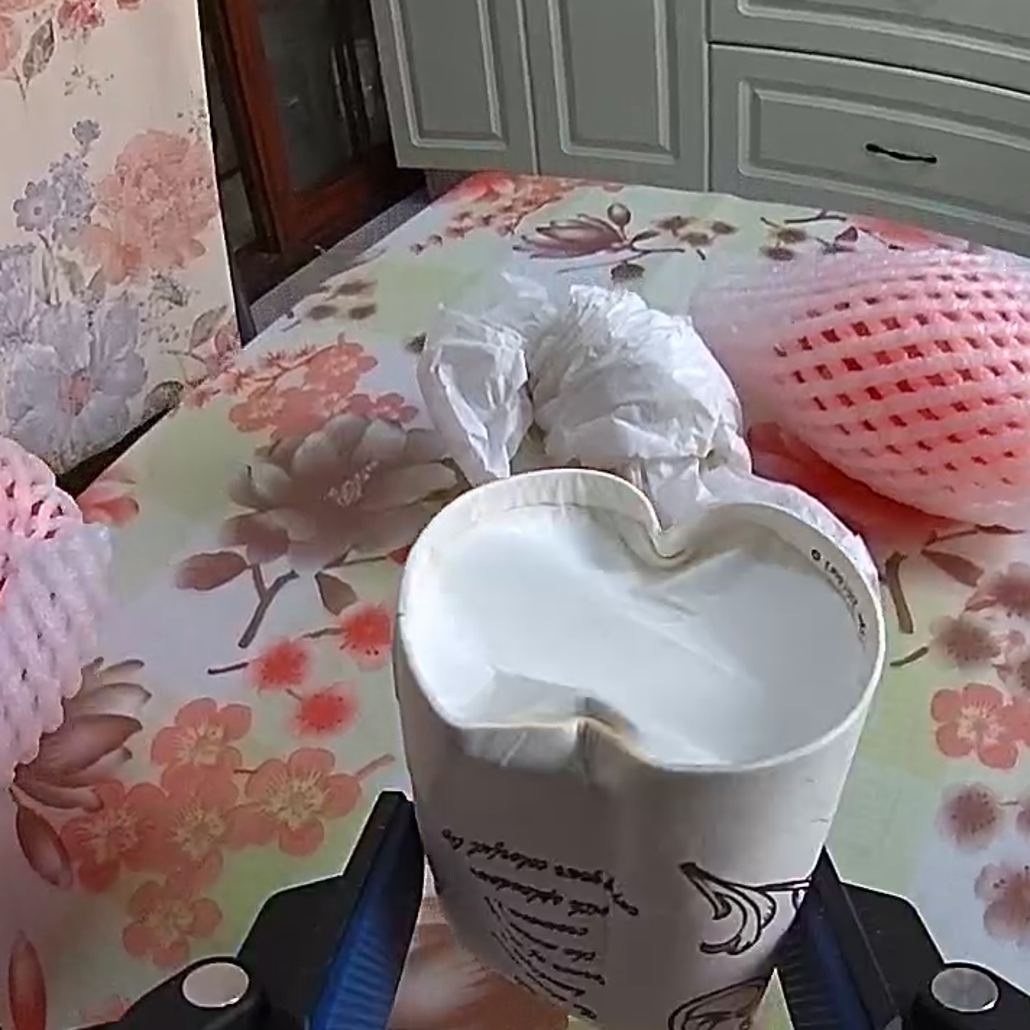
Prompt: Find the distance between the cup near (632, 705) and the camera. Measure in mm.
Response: 83 mm or so.

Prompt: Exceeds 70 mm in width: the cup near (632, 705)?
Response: no

